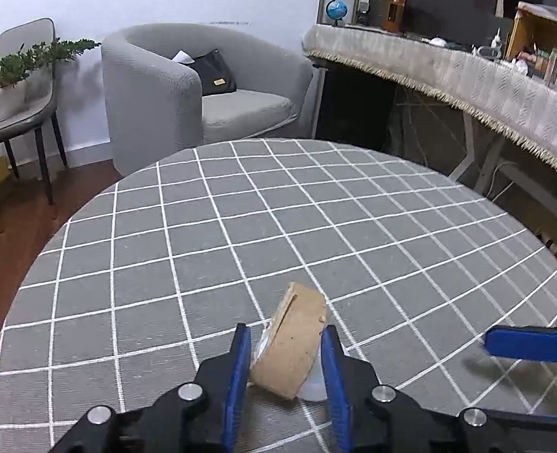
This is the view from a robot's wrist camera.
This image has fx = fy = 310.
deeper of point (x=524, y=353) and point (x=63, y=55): point (x=63, y=55)
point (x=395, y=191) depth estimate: 30 centimetres
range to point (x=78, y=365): 12 centimetres
